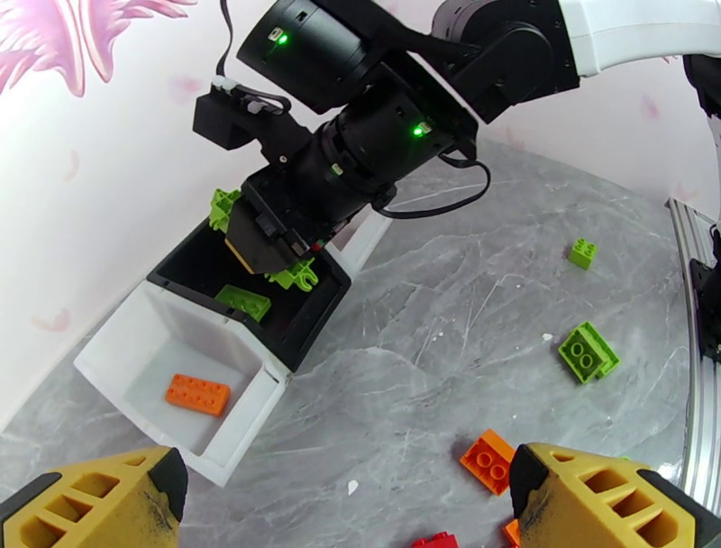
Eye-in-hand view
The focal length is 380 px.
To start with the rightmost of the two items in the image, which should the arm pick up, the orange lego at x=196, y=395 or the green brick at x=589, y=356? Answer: The green brick
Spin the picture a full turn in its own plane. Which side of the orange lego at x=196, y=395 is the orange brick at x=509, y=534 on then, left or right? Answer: Right
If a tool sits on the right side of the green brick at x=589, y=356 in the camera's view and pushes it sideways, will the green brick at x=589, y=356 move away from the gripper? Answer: No
